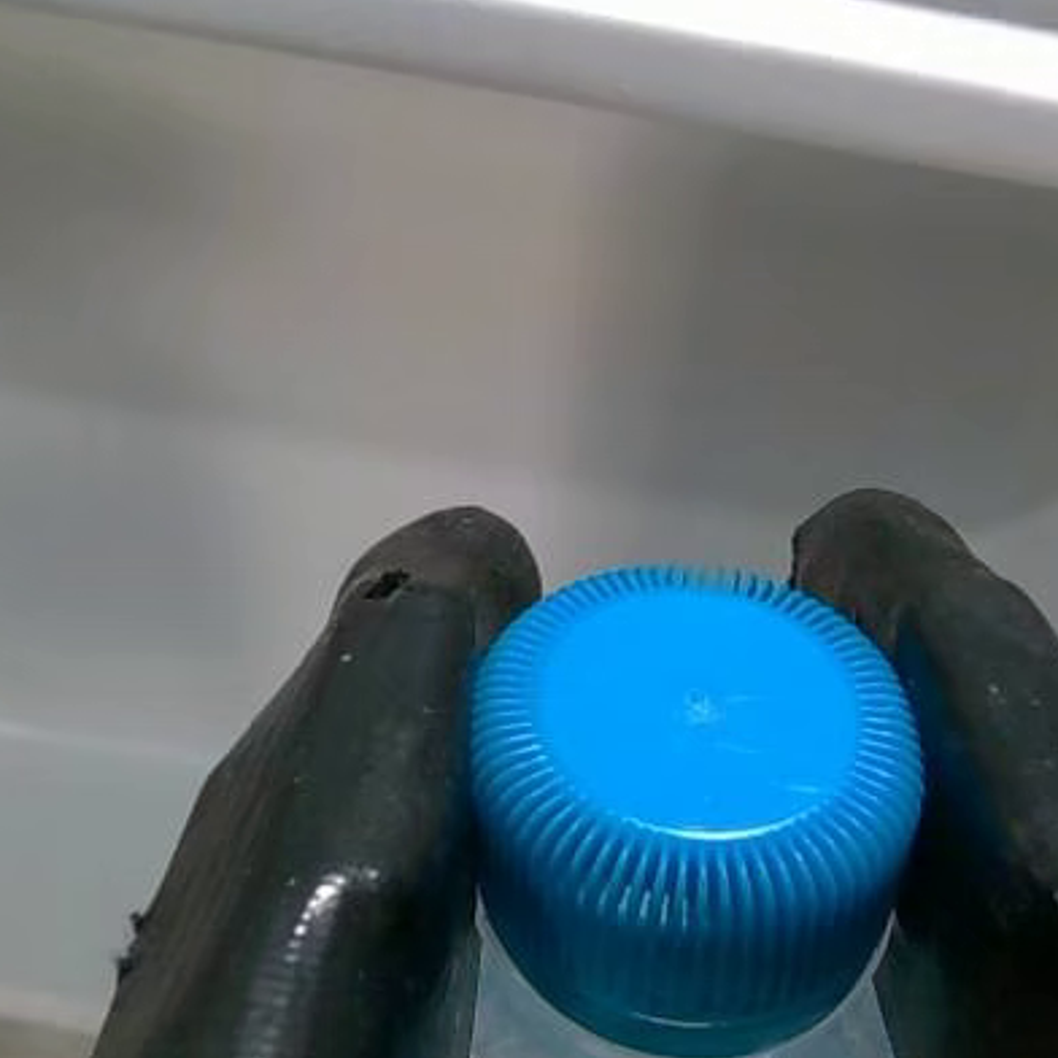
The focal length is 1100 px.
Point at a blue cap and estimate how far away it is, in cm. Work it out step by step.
Location: (697, 765)
Edge pixels: (697, 570), (697, 1056)
Span in the image = 1056 − 570 = 486 px
True span ≈ 3.2 cm
Distance = focal length × true span / span in the image = 1100 × 3.2 / 486 = 7.2 cm
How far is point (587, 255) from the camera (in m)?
0.17
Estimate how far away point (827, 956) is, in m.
0.07
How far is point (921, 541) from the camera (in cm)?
8.5
